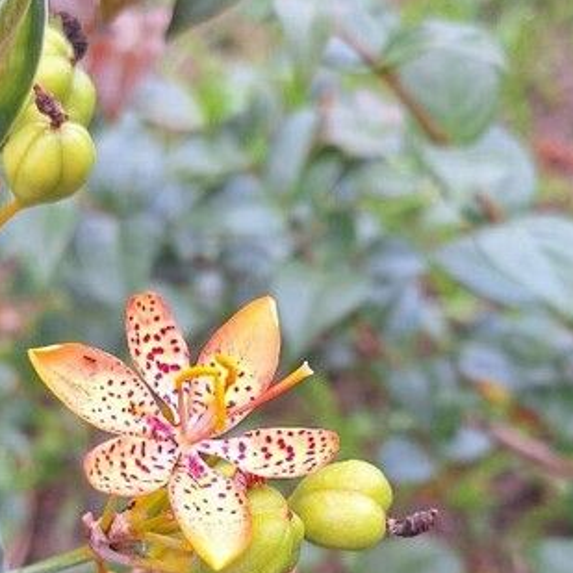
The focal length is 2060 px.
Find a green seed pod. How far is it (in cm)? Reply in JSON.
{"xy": [256, 557], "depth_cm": 31.2}
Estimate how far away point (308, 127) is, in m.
0.52
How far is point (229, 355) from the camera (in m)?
0.34
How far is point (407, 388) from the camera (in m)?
0.54
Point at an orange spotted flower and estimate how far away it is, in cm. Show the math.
Position in the image: (186, 418)
Edges: (41, 347), (305, 473)
Size in the image = √((305 - 41)² + (473 - 347)²) = 293 px
Physical size ≈ 4.8 cm
Depth = focal length × physical size / size in the image = 2060 × 4.8 / 293 = 33.7 cm
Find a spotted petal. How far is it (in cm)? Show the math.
Position in the image: (277, 449)
Edges: (204, 451), (338, 449)
Size in the image = √((338 - 204)² + (451 - 449)²) = 134 px
Physical size ≈ 2.1 cm
Depth = focal length × physical size / size in the image = 2060 × 2.1 / 134 = 32.3 cm
